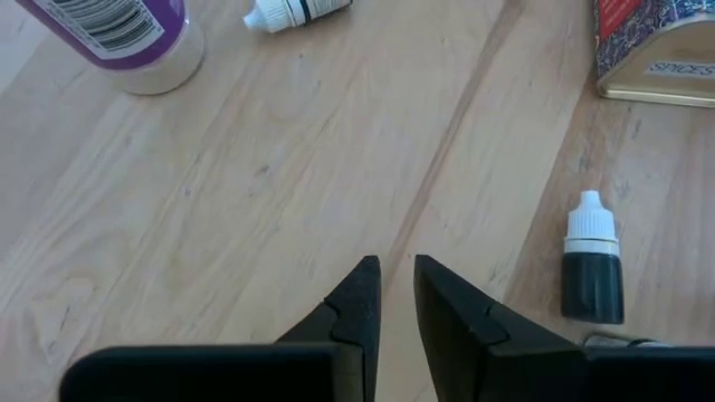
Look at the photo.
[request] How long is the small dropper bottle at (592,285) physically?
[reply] approx. 4.8 centimetres
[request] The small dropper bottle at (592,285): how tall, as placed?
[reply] approx. 1.7 centimetres
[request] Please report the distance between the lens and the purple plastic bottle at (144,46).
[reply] approx. 13.3 centimetres
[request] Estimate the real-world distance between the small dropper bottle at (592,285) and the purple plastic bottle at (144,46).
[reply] approx. 18.4 centimetres
